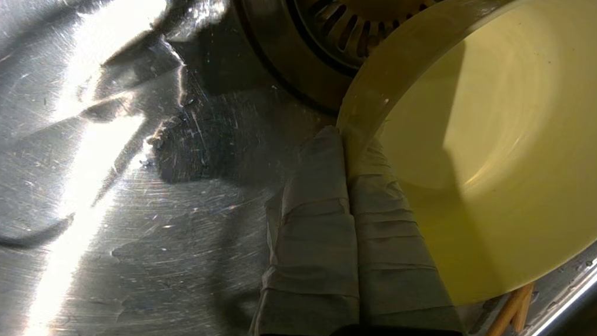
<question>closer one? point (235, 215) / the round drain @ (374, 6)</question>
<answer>the round drain @ (374, 6)</answer>
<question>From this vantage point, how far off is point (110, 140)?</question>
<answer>138 millimetres</answer>
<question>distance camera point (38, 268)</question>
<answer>152 millimetres</answer>
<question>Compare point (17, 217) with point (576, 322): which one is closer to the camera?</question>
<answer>point (17, 217)</answer>
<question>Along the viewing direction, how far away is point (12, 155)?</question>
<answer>130 millimetres</answer>
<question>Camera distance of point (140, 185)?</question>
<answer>149 millimetres</answer>
